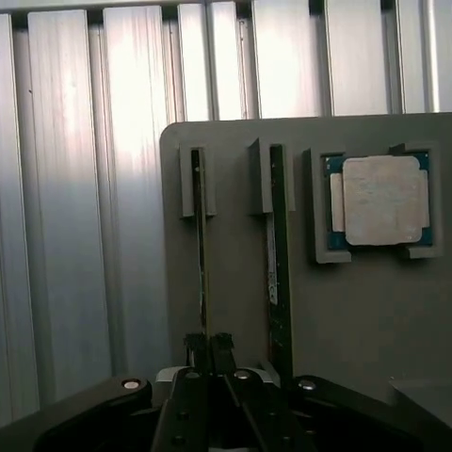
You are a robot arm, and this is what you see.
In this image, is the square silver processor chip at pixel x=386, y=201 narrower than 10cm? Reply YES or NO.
YES

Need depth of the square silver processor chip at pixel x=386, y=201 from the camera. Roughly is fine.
It's about 0.18m away.

